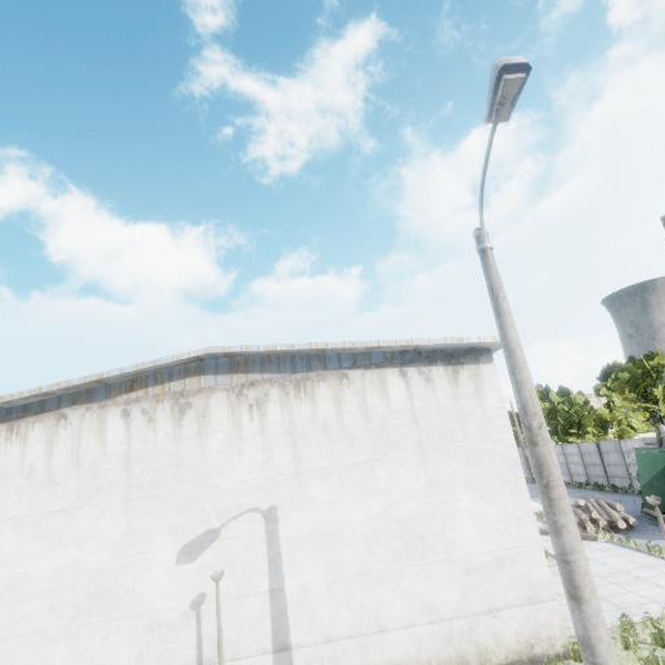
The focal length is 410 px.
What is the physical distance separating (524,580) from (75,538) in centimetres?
1163

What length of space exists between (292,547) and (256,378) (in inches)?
181

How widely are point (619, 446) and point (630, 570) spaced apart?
66.7ft

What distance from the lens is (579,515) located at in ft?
68.3

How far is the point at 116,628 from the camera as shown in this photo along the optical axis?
411 inches

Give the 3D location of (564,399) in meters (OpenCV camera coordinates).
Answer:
(24.31, 7.11, 41.94)

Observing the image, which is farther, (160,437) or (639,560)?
(639,560)

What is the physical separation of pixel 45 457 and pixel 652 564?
68.6 ft

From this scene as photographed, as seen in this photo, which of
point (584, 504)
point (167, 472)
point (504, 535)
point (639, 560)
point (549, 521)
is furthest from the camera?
point (584, 504)

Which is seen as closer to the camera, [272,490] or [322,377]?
[272,490]

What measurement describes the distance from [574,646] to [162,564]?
10.4 m

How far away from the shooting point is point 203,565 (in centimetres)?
1079

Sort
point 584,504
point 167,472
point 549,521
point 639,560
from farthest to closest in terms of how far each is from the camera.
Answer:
point 584,504 > point 639,560 > point 167,472 > point 549,521

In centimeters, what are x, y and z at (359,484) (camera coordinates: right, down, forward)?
(77, 416, 1124)

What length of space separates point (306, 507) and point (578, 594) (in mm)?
6991

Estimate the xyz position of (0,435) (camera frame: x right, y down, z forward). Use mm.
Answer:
(-9140, 2873, 11929)

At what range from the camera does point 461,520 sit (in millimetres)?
10888

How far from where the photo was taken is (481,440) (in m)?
11.5

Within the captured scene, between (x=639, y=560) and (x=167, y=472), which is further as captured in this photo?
(x=639, y=560)

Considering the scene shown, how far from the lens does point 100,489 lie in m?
11.4

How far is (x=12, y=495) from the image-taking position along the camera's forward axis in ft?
37.6

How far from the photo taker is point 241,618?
10414 mm

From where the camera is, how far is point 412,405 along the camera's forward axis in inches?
466
